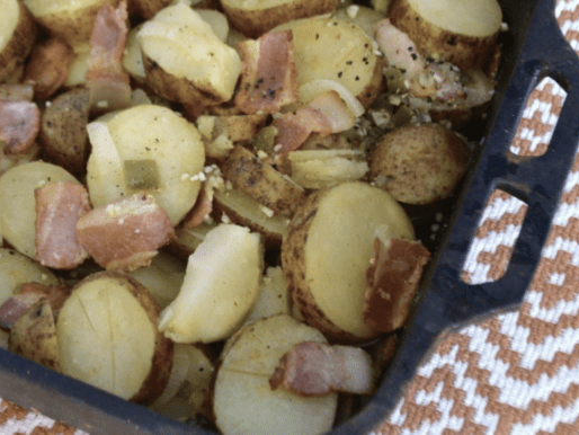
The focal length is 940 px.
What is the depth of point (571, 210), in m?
0.416
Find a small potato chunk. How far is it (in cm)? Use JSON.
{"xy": [338, 255], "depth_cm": 31.6}
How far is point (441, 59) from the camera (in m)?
0.358
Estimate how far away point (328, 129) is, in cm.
34.2
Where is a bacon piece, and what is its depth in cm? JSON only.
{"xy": [324, 370], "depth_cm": 30.4}
